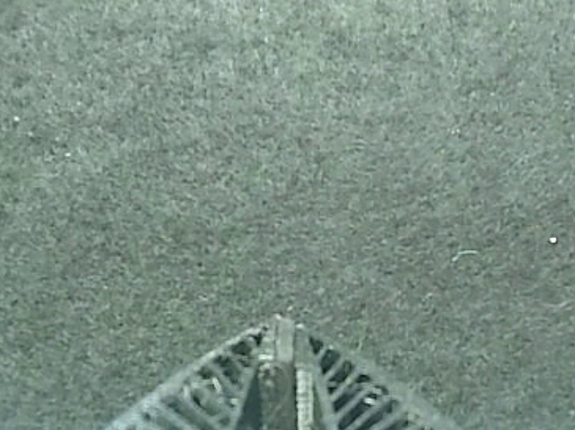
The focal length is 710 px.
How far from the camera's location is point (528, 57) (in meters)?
0.136

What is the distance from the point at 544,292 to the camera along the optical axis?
13.1 centimetres

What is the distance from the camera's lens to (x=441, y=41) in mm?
140

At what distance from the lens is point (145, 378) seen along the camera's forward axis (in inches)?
5.56

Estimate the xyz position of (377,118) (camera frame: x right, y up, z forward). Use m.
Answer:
(0.018, 0.019, 0.140)

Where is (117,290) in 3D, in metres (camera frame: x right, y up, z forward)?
(-0.034, -0.015, 0.144)

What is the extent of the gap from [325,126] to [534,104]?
4.1 centimetres

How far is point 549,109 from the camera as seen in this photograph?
0.444ft

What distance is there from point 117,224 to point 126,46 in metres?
0.037

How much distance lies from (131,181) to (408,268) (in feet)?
0.192

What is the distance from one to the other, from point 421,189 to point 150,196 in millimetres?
54

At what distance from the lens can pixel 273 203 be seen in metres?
0.142

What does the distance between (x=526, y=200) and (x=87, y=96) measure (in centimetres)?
9.1

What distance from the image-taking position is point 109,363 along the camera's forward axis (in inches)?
5.62

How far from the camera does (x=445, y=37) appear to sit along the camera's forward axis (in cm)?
14.0

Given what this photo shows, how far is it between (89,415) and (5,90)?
0.069 metres

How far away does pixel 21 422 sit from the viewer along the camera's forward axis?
0.473 feet

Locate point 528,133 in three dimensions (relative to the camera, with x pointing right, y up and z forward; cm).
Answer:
(4.6, 1.6, 13.4)
